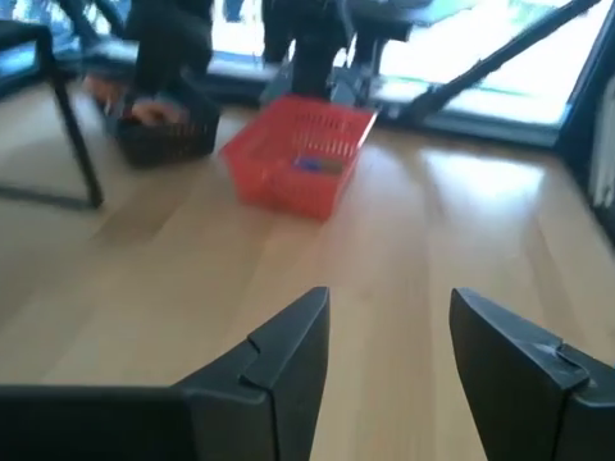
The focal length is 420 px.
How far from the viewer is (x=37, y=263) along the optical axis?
0.335 m

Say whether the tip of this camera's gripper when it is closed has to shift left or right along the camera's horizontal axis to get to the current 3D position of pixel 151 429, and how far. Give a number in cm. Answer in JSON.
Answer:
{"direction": "left", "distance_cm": 3.5}

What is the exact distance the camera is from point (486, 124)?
1.824ft

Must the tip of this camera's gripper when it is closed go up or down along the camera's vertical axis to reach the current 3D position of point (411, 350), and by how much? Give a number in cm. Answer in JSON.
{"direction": "down", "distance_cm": 6.4}

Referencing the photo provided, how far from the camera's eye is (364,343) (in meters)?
0.286

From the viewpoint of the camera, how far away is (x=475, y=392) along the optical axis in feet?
0.278

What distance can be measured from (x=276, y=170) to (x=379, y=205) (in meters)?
0.117

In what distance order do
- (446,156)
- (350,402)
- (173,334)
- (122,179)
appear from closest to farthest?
(350,402)
(173,334)
(122,179)
(446,156)

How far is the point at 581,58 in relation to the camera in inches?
19.66

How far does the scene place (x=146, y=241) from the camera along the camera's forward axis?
0.360 meters

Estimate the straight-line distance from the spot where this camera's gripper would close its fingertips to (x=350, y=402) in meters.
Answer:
0.167

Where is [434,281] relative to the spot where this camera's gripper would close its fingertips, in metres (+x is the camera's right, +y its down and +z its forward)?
(0.085, 0.022, 0.229)

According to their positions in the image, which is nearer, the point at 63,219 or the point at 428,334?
the point at 428,334

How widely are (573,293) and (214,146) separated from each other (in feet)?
1.318

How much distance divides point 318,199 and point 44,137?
0.327 metres

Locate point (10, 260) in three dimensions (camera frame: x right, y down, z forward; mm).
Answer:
(-223, 23, 336)

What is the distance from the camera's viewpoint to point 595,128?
47.4 cm

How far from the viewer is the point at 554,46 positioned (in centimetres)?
49.3

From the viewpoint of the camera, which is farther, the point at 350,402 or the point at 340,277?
the point at 340,277

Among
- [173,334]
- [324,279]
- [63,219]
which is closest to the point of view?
[173,334]

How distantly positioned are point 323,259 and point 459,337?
0.847 ft

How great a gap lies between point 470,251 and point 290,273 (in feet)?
0.549

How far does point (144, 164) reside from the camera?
43.8 cm

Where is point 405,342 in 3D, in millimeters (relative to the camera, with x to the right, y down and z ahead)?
(70, 80, 288)

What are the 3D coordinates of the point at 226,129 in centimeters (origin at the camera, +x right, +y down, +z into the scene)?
(-9.9, -12.5, 53.0)

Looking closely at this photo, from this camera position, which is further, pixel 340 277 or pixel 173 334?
pixel 340 277

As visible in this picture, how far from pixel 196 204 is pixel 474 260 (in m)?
0.263
